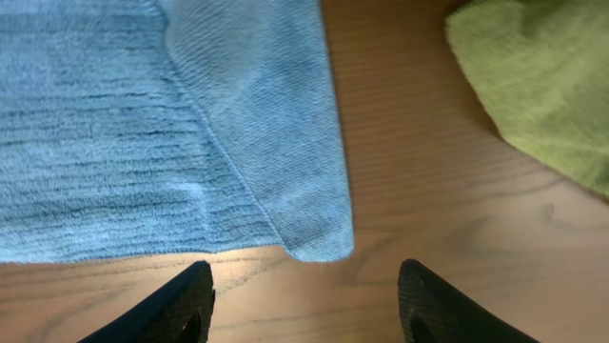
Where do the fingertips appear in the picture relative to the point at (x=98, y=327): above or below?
above

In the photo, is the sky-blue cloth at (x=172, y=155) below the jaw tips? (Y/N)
N

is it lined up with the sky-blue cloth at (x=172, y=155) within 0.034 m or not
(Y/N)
N

